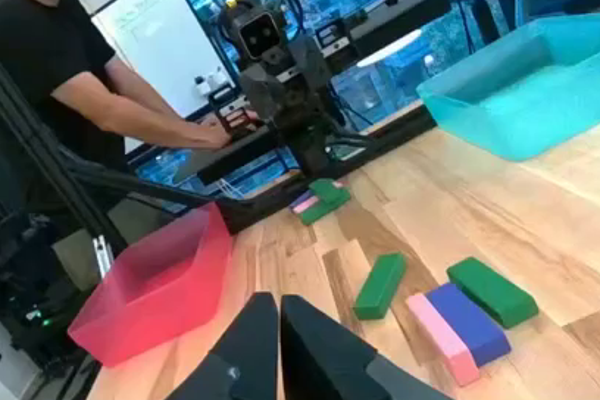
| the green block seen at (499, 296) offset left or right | 164 mm right |
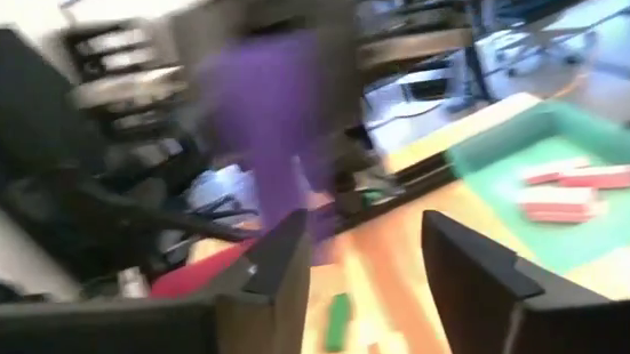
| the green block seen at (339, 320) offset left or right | 16 mm left |
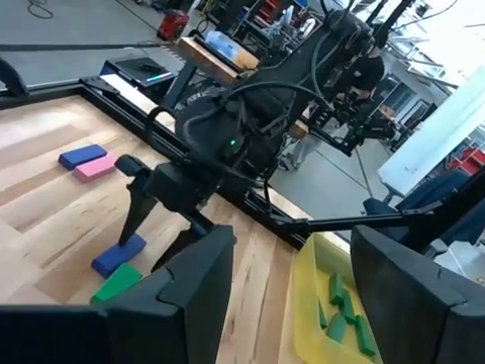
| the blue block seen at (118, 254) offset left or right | 199 mm left |
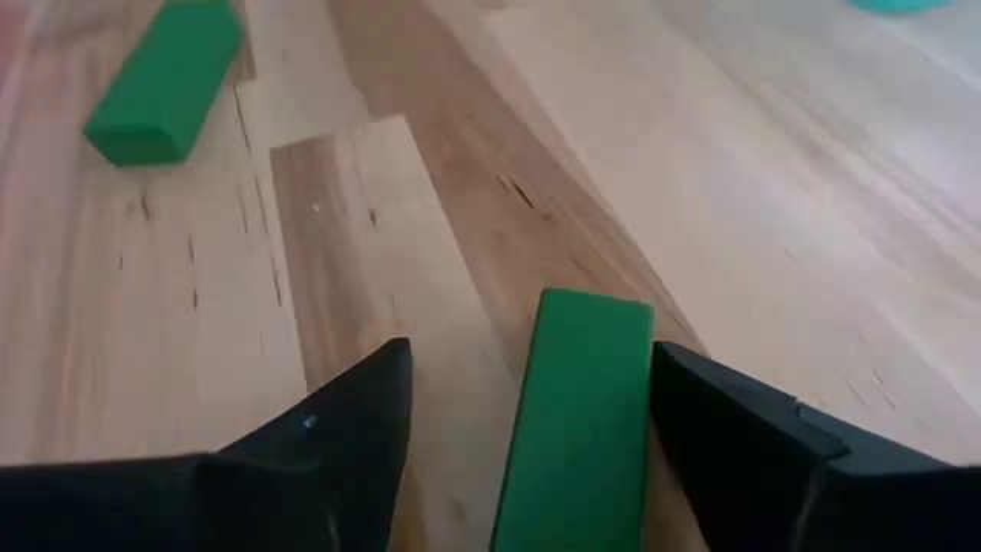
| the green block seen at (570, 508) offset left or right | 1 mm right |
